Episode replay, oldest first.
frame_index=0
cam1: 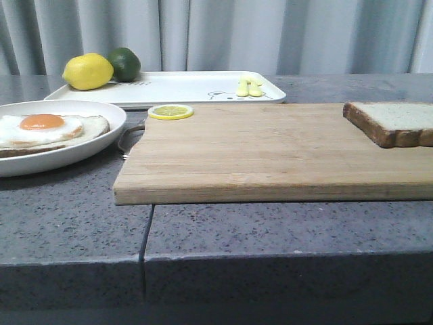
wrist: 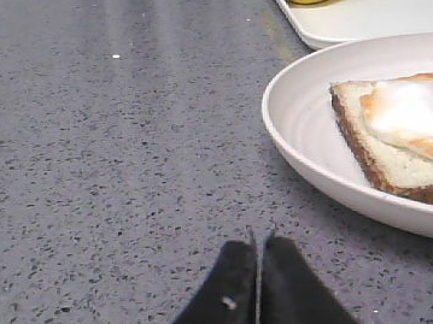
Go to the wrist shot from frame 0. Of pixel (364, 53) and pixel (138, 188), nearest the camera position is pixel (138, 188).
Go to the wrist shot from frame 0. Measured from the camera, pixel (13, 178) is 30 cm away.
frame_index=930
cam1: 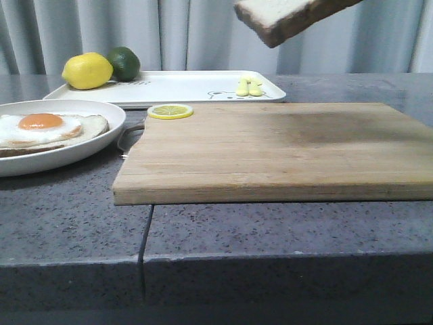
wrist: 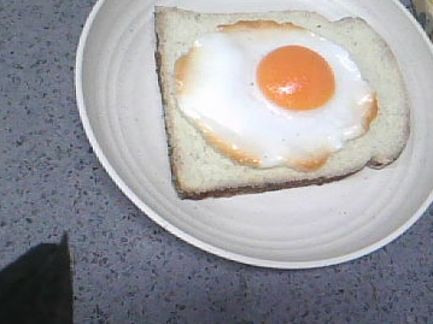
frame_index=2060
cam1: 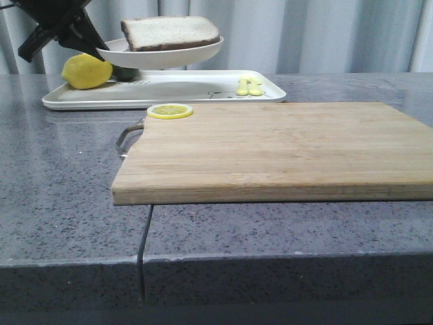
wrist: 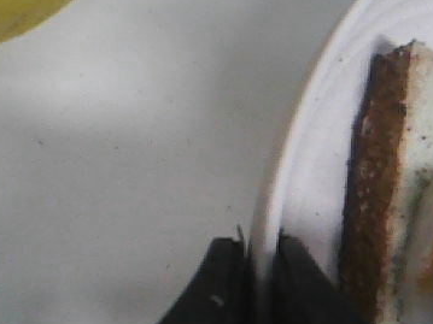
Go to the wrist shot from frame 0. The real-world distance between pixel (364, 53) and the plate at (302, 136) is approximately 9 cm.
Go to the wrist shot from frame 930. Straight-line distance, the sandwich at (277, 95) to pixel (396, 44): 9 cm.
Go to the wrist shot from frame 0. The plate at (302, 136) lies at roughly 29 cm from the camera.
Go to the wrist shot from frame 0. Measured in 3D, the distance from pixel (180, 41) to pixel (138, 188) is 21 cm.
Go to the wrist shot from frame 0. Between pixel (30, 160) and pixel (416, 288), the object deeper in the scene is pixel (30, 160).
